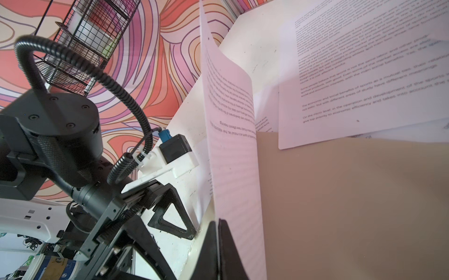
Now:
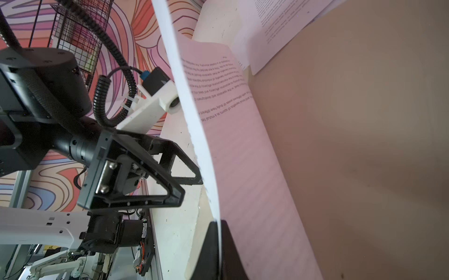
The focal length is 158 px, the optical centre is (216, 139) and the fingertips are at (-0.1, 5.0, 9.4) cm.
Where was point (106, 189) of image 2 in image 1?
[105, 271]
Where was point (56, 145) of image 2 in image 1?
[59, 180]
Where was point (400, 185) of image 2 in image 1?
out of view
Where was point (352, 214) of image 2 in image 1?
out of view
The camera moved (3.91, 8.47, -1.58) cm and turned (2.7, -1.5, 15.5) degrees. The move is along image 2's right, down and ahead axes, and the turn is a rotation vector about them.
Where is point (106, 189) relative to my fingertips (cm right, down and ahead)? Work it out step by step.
Match in image 1: (105, 271)
Lens distortion: small
With the camera's turn undone = (105, 271) rotated by (-2.7, 1.5, -15.5) degrees = (147, 308)
Disparity in y = 308 − 189 = 119 px
Pixels from centre = 308 − 139 = 169 px
Depth = (focal length × move down − pixels from centre × move ahead) ÷ disparity = (158 × 8.47 − 169 × (-1.58)) ÷ 119 = (1338.26 − (-267.02)) ÷ 119 = 1605.28 ÷ 119 = 13.5 cm
Right of the camera ≈ -9.4 cm
Down from the camera ≈ 4.0 cm
From the fingertips = (right, down, depth) − fingertips = (-9.4, 4.0, 13.5) − (-0.1, 5.0, 9.4) = (-9.3, -1.0, 4.1) cm
Between the fingers? no
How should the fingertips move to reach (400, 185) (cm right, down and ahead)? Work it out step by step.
Match in image 1: out of view, so can't triangulate
Depth by eye ≈ 8.9 cm
Right of the camera ≈ 10.5 cm
Down from the camera ≈ 2.4 cm
From the fingertips = (right, down, depth) − fingertips = (10.5, 2.4, 8.9) − (-0.1, 5.0, 9.4) = (10.6, -2.6, -0.5) cm
Between the fingers? no
